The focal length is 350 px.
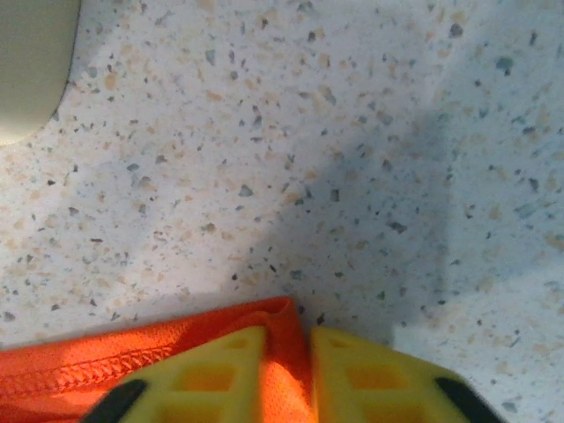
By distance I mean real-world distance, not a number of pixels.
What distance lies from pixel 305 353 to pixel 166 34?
9.2 cm

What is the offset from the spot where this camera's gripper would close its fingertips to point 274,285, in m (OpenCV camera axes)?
(-0.004, -0.015, 0.002)

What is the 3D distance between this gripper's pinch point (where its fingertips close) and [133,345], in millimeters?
44

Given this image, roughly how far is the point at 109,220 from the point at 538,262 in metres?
0.115

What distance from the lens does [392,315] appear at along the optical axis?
0.304ft

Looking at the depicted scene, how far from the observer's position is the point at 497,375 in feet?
0.302

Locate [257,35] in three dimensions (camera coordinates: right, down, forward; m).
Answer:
(-0.006, -0.045, 0.087)

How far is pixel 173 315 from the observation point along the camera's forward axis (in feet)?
0.323

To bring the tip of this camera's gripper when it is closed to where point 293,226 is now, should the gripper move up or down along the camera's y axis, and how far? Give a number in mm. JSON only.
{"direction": "up", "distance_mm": 32}

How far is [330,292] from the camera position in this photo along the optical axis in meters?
0.093

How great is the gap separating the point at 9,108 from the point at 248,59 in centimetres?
5.9

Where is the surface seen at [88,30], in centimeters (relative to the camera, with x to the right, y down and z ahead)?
(-5.2, -4.9, 9.0)

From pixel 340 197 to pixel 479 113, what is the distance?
0.040 m

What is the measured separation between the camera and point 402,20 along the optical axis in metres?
0.083

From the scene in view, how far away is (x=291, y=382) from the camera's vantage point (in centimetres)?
9.3

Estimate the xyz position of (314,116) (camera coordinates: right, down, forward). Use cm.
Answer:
(0.8, -2.5, 8.8)

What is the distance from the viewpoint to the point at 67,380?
0.100m

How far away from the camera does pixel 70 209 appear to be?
3.83 inches

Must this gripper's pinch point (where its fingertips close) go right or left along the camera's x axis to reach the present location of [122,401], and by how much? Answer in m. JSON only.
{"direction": "left", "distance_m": 0.028}

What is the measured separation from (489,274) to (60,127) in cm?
12.2

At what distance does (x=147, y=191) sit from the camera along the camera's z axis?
9.4 centimetres

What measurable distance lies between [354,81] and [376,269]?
4.9 cm
